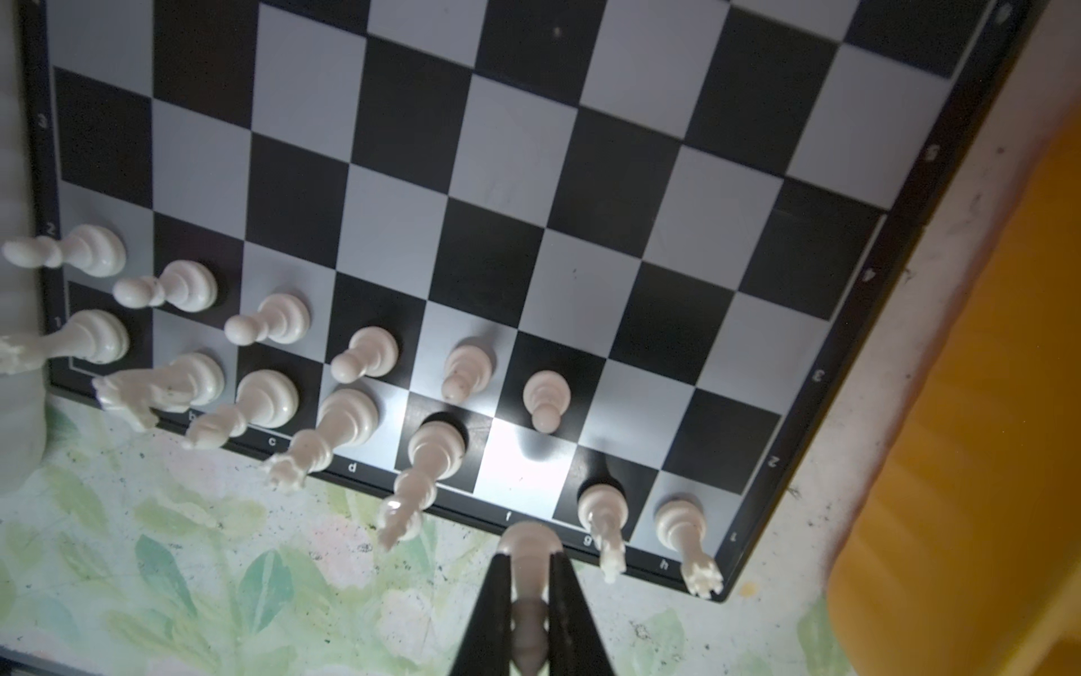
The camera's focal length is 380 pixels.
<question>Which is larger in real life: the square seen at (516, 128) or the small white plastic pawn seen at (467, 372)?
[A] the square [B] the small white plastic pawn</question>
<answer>A</answer>
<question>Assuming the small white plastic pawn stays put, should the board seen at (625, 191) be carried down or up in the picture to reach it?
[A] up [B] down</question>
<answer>B</answer>
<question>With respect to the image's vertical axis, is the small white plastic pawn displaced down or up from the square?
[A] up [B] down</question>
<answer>B</answer>
